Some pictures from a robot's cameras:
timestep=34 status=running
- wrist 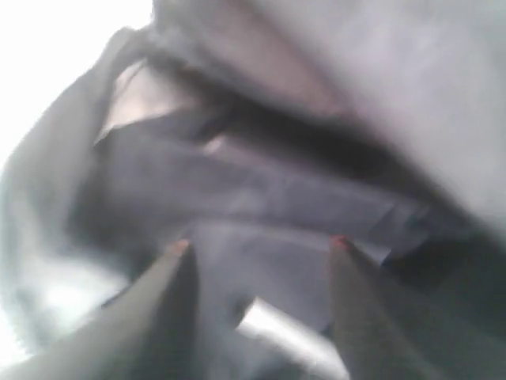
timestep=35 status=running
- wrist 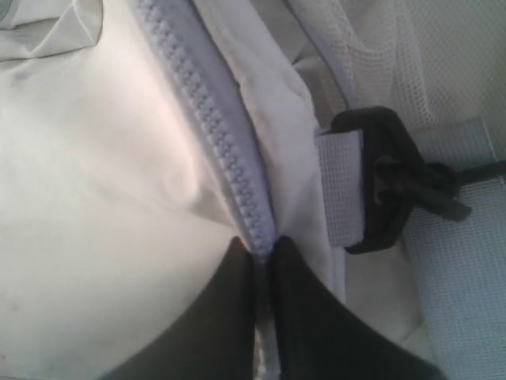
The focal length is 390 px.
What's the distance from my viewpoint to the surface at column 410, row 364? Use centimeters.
5.7 cm.
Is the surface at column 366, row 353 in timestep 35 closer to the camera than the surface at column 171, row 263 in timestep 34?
Yes.
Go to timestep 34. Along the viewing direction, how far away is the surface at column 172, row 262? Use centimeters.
10.0 cm.
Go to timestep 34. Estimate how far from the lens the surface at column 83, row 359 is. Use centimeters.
6.4 cm.
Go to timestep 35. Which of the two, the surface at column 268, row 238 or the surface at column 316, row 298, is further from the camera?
The surface at column 268, row 238.
